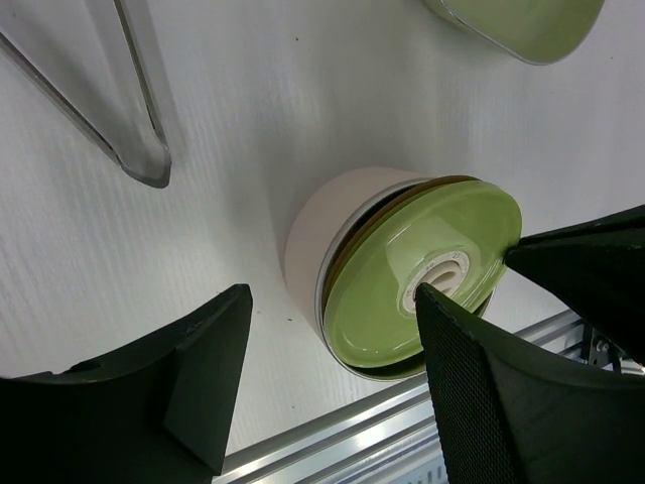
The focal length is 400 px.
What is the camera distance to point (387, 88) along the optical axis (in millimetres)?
238

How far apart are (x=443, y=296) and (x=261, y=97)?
14.6 centimetres

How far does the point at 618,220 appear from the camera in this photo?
0.176 meters

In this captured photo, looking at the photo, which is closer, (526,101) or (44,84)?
(44,84)

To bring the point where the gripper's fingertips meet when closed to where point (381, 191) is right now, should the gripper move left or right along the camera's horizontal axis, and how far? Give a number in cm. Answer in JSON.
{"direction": "right", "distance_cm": 2.4}

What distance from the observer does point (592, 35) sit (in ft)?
0.957

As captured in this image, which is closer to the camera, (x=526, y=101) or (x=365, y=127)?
(x=365, y=127)

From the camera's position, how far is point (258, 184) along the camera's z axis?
0.224 m

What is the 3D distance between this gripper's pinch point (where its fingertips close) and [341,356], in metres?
0.056

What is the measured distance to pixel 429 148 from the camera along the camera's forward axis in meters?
0.264

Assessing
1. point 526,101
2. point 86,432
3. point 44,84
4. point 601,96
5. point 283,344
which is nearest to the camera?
point 86,432

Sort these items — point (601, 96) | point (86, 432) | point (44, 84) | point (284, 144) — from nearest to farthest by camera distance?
point (86, 432)
point (44, 84)
point (284, 144)
point (601, 96)

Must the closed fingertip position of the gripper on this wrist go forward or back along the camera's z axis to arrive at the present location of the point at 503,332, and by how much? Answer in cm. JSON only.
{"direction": "back", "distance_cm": 5.2}

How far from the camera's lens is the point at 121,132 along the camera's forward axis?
0.619ft

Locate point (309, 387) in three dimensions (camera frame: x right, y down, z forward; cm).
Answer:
(-1.3, 10.4, 28.2)

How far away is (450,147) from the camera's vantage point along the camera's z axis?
0.888 feet

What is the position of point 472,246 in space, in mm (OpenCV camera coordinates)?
(72, 2, 197)

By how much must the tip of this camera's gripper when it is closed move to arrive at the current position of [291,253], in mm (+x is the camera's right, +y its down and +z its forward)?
(-21, -13, 75)

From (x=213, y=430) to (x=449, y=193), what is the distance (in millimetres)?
129

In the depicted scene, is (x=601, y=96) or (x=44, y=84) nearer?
(x=44, y=84)

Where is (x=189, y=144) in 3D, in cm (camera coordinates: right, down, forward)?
(-7.1, -5.1, 20.3)

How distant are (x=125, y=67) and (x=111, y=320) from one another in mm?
130

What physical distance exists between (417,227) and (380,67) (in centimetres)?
11.4

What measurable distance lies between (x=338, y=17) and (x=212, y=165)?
0.348ft

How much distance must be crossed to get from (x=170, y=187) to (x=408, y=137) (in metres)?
0.148

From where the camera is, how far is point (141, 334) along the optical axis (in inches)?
8.71

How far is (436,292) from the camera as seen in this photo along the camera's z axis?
0.133 m
